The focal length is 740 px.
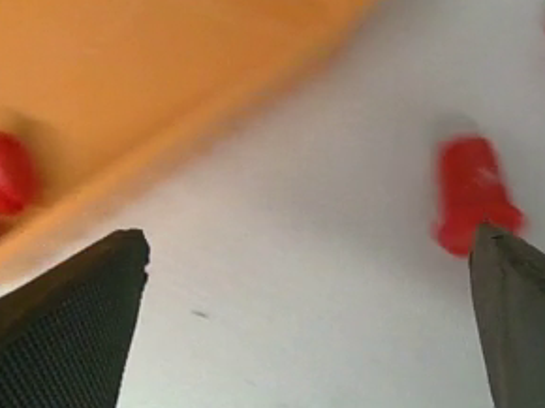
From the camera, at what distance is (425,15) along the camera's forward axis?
13.21 inches

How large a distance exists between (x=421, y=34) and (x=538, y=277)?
24.2cm

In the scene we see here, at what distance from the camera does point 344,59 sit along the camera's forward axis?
332 mm

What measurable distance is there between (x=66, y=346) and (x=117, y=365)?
2.9cm

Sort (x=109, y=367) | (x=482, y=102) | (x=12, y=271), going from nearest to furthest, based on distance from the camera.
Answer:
(x=109, y=367)
(x=12, y=271)
(x=482, y=102)

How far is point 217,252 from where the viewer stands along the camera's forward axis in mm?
312

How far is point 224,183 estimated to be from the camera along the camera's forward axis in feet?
1.047

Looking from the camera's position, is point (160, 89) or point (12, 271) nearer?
point (12, 271)

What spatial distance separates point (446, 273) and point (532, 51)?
0.112 meters

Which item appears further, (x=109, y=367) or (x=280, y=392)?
(x=280, y=392)

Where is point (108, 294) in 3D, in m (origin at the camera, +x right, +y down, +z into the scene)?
(-0.029, 0.016, 0.133)

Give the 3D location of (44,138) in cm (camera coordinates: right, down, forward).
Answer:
(-9.9, -2.9, 32.4)

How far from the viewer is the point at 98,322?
12.8 centimetres

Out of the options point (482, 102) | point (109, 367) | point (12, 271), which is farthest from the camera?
point (482, 102)

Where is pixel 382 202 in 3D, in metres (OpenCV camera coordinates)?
(0.047, -0.001, 0.315)

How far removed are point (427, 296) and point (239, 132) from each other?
106 millimetres

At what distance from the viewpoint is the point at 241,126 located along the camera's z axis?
1.067 feet

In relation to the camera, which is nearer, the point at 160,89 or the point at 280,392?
the point at 280,392

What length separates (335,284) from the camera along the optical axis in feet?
1.008

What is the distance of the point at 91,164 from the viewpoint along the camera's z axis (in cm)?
32.0

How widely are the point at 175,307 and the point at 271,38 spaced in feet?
0.411

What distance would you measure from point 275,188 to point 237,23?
0.259 feet

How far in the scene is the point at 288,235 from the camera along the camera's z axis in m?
0.313
